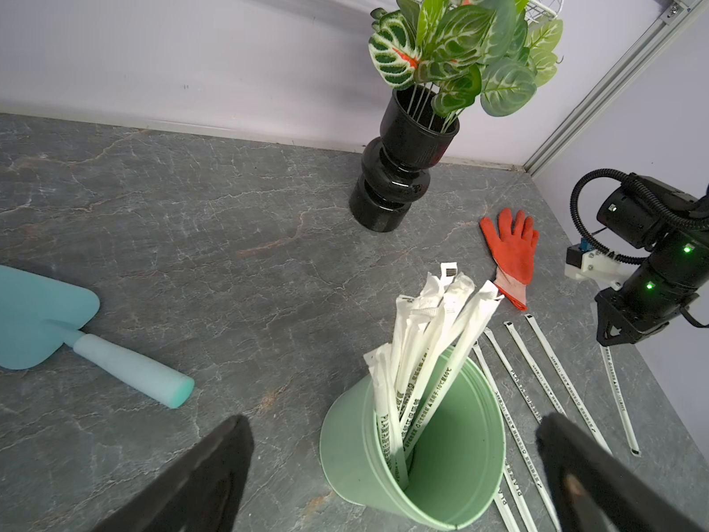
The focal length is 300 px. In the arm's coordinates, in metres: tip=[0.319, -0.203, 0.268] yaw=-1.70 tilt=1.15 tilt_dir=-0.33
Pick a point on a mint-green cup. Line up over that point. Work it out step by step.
Mint-green cup: pixel (469, 442)
Going straight down, the gripper lands at: (282, 475)
Error right in the picture ≈ 0.124 m
Error up in the picture ≈ 0.017 m
Picture right, in the arm's axes = (cos(yaw), sin(yaw)) = (cos(-1.70), sin(-1.70)) = (-0.129, -0.992)
Picture up, in the arm's axes = (-sin(yaw), cos(yaw)) = (0.992, -0.129)
Move = error right * picture right + error up * picture up = 0.124 * (-0.129, -0.992) + 0.017 * (0.992, -0.129) = (0.001, -0.125) m
New position = tip + move = (0.319, -0.203) + (0.001, -0.125) = (0.320, -0.328) m
Length of the move = sqrt(0.001^2 + (-0.125)^2) = 0.125 m
Already lined up (within 0.02 m)? 0.125 >= 0.02, so no
